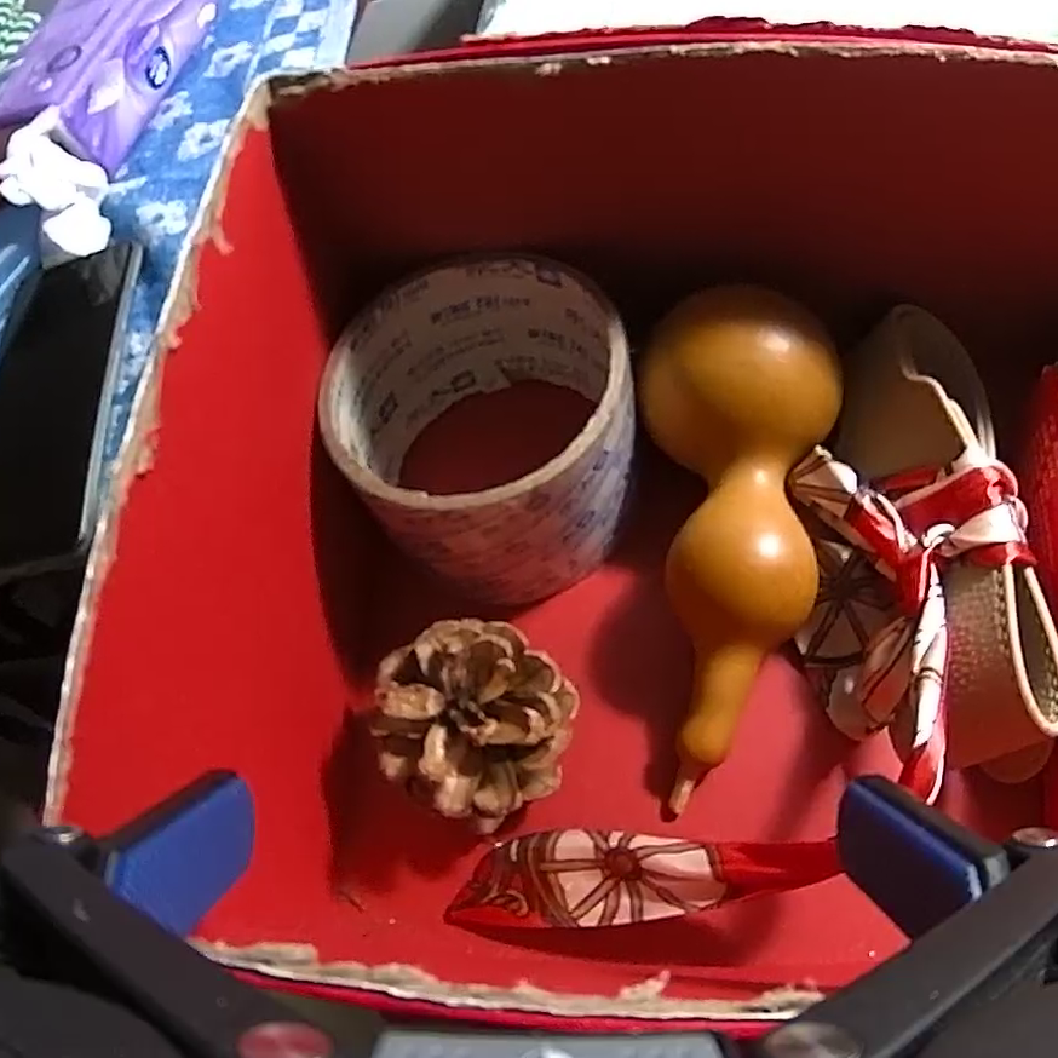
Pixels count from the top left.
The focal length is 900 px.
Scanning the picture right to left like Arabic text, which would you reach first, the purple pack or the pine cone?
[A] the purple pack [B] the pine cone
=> [B] the pine cone
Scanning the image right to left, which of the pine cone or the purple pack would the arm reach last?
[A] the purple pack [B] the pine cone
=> [A] the purple pack
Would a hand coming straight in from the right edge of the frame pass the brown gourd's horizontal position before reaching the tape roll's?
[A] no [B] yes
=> [B] yes
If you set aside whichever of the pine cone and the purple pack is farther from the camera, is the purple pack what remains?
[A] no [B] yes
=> [A] no
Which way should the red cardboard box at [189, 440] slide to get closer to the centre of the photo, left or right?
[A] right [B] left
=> [A] right
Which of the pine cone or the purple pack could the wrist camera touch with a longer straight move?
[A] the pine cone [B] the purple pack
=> [B] the purple pack
